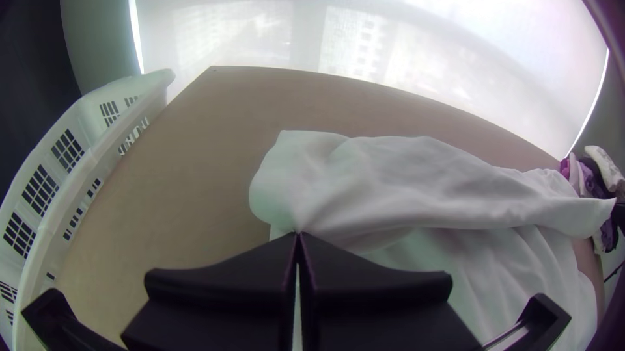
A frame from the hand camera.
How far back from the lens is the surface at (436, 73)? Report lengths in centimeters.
48.3 centimeters
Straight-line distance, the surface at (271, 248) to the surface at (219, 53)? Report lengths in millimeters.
639 millimeters
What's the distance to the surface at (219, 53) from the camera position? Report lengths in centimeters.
54.3 centimeters
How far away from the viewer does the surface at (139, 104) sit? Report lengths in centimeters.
24.8 centimeters
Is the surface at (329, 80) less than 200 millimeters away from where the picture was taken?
no
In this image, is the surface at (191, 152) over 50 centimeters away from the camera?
no
